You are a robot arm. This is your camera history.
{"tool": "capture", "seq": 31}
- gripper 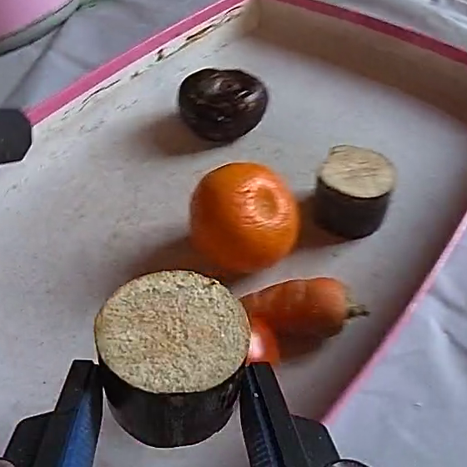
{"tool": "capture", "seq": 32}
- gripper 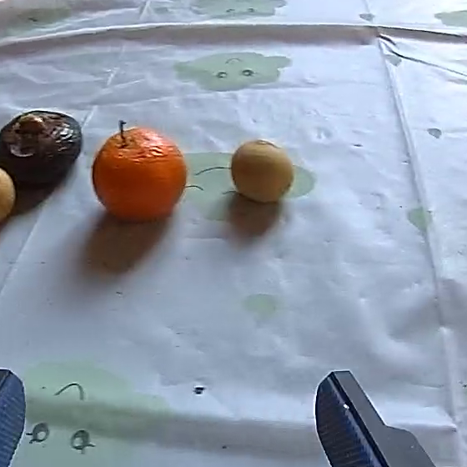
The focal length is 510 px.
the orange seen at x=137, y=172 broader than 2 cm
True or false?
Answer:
true
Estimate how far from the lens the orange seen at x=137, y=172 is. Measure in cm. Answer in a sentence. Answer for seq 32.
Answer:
The depth is 19.6 cm.
